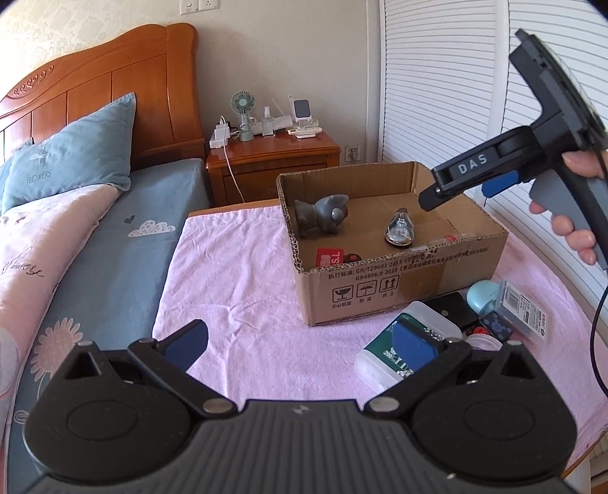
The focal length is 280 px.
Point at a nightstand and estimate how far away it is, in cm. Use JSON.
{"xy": [274, 159], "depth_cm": 93.2}
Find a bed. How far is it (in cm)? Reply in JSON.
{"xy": [95, 243], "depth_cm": 58.9}
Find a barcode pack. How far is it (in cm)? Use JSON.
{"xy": [509, 302], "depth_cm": 24.9}
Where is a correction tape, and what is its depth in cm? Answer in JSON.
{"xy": [400, 230], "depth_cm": 36.3}
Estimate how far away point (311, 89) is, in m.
1.151
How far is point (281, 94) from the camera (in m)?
1.137
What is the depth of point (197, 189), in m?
0.840
